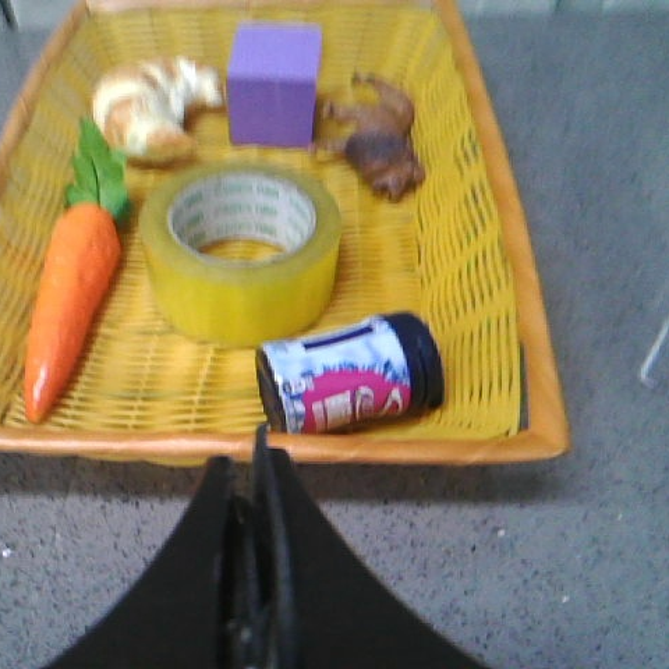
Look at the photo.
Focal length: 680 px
To swap the places of the toy carrot @ (81, 261) and the tape @ (223, 300), which way in the image must the tape @ (223, 300) move, left or right?
Options: right | left
=> left
Is it false that the tape @ (223, 300) sits left of the photo's centre?
Options: yes | no
=> no
Which side border of the image, left or right, has less space between it and the toy carrot @ (81, 261)?
Options: right | left
=> left
If the image were mirrored left to right before planning, on which side, right or left, would the yellow basket @ (155, 396) appear?
Options: left | right
=> right
